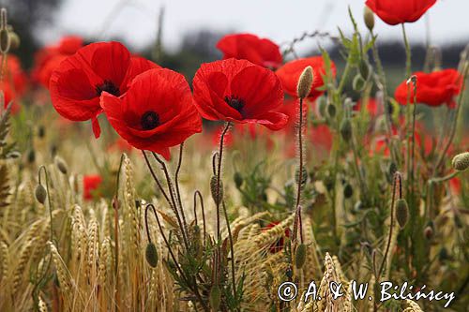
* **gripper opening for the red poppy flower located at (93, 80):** 2.5 inches.
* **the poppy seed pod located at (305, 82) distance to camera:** 26.8 inches.
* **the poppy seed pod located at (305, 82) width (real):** 0.4 inches.
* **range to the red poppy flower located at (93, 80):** 27.6 inches.
